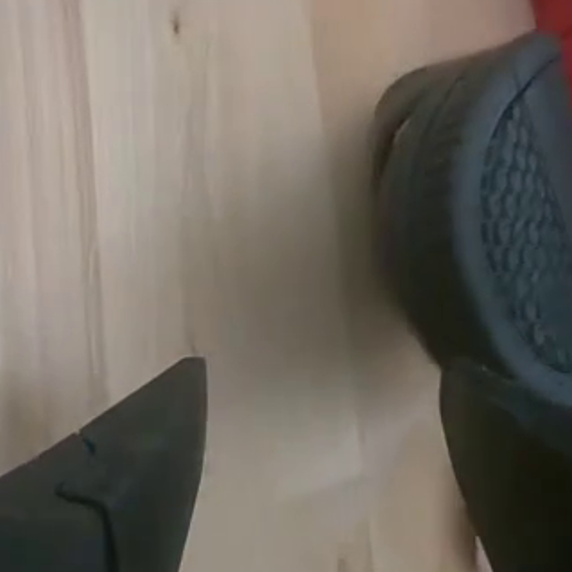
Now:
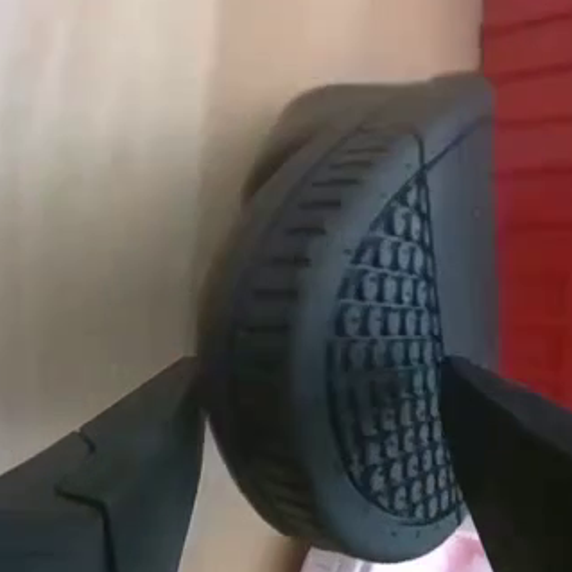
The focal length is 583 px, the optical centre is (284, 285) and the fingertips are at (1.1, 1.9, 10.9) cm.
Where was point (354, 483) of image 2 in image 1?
[520, 334]
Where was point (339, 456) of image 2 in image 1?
[506, 308]
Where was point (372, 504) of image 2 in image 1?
[537, 356]
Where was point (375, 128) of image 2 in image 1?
[470, 75]
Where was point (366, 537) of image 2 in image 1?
[536, 380]
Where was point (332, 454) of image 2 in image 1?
[500, 305]
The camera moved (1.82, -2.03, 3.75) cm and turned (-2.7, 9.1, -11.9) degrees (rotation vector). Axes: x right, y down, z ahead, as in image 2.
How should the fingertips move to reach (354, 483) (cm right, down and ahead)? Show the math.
In image 1: (520, 334)
Lens distortion: small
Without the rotation = (520, 334) rotated by (2.7, -9.1, 11.9) degrees = (406, 341)
Shift in y = 341 - 483 = -142 px
Pixels from centre = 341 - 285 = 56 px
Depth = (focal length · move down - pixels from centre · move ahead) / shift = (583 · (-2.03) - 56 · 3.75) / (-142) = (-1183.49 - 210) / (-142) = -1393.49 / (-142) = 9.8 cm
Right of the camera = (x - centre x) · depth / focal length = (354 - 284) · 9.8 / 583 = 1.2 cm
Down from the camera = (y - centre y) · depth / focal length = (483 - 285) · 9.8 / 583 = 3.3 cm
Offset = (right, down, depth) - fingertips = (1.2, 3.3, 9.8) - (1.1, 1.9, 10.9) = (0.1, 1.4, -1.1) cm
Between the fingers? maybe
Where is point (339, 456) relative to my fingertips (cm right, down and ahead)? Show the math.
In image 1: (506, 308)
Lens distortion: small
Without the rotation = (506, 308) rotated by (2.7, -9.1, 11.9) degrees = (399, 314)
Shift in y = 314 - 456 = -142 px
Pixels from centre = 314 - 285 = 29 px
Depth = (focal length · move down - pixels from centre · move ahead) / shift = (583 · (-2.03) - 29 · 3.75) / (-142) = (-1183.49 - 108.75) / (-142) = -1292.24 / (-142) = 9.1 cm
Right of the camera = (x - centre x) · depth / focal length = (339 - 284) · 9.1 / 583 = 0.9 cm
Down from the camera = (y - centre y) · depth / focal length = (456 - 285) · 9.1 / 583 = 2.7 cm
Offset = (right, down, depth) - fingertips = (0.9, 2.7, 9.1) - (1.1, 1.9, 10.9) = (-0.2, 0.8, -1.8) cm
Between the fingers? yes
